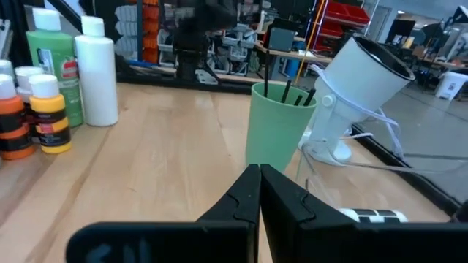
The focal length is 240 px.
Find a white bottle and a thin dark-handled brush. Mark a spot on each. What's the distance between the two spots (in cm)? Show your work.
White bottle: pixel (95, 46), depth ~ 33.3 cm
Thin dark-handled brush: pixel (311, 95), depth ~ 30.5 cm
Gap across the image ~ 30.3 cm
Depth gap = 33.3 - 30.5 = 2.8 cm
Total distance = sqrt(gap across the image**2 + depth gap**2) = sqrt(30.3**2 + 2.8**2) = 30.4 cm
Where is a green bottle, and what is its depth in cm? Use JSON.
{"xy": [51, 43], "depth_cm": 31.0}
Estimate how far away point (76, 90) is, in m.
0.358
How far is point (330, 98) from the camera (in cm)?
35.8
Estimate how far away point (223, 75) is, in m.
0.774
